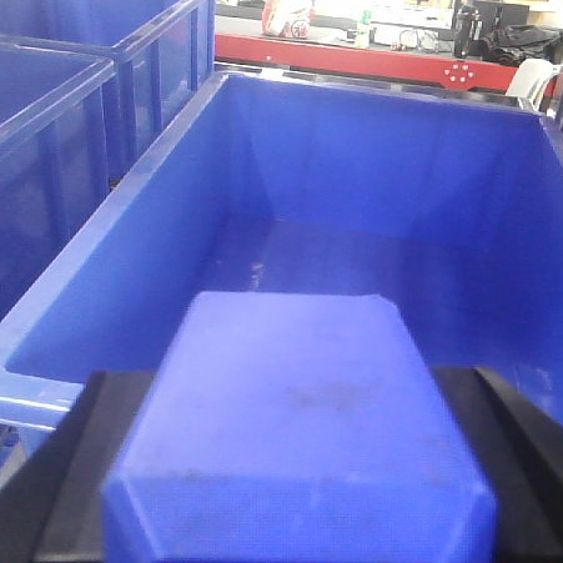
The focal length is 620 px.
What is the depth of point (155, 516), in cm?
6.1
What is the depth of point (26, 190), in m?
0.542
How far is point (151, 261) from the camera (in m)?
0.471
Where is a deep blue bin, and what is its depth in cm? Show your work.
Pixel: (296, 437)
Endpoints: (131, 427), (457, 427)
Apparent size = 457 − 131 = 326 px
True size ≈ 3.8 cm
Distance = focal length × true size ÷ apparent size = 620 × 3.8 ÷ 326 = 7.2 cm
